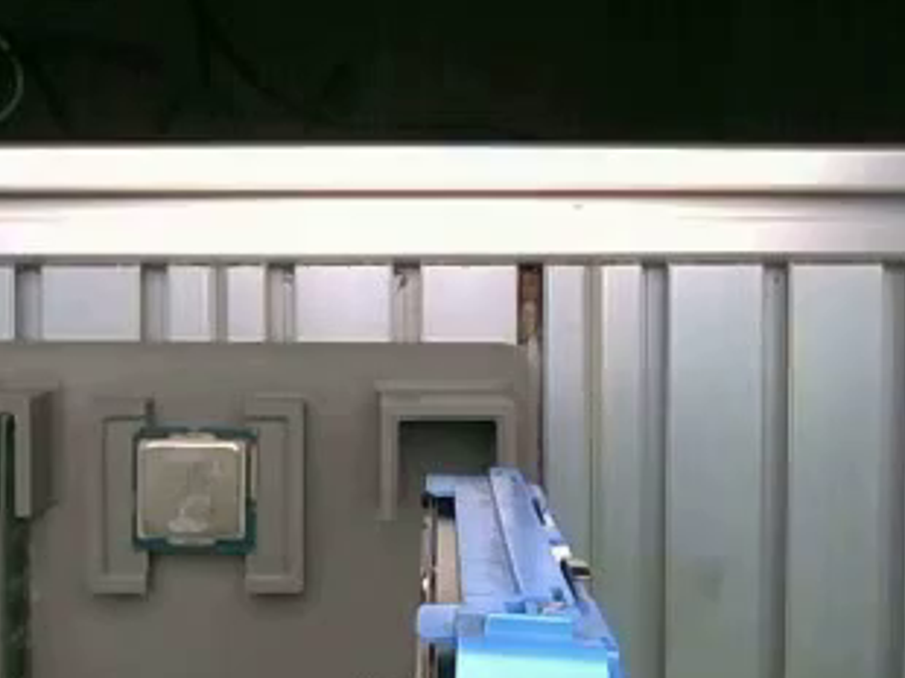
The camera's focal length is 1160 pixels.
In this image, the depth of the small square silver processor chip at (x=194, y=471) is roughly 34.7 centimetres.
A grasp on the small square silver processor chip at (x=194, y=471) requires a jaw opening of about 3.4 centimetres.
